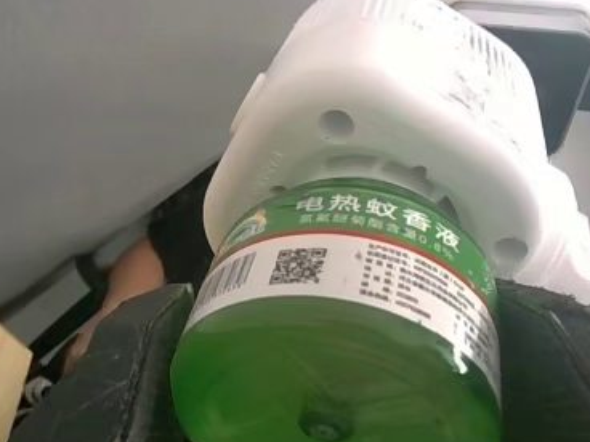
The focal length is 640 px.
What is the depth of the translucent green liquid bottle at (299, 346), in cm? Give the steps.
Actual span ≈ 3.9 cm
Opposite edges: (178, 349), (497, 343)
Span in pixels = √((497 − 178)² + (349 − 343)²) = 319 px
Distance = focal length × actual span / span in pixels = 640 × 3.9 / 319 = 7.8 cm
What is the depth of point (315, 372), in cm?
7.4
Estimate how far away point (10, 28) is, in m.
0.705
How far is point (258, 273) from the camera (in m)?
0.076
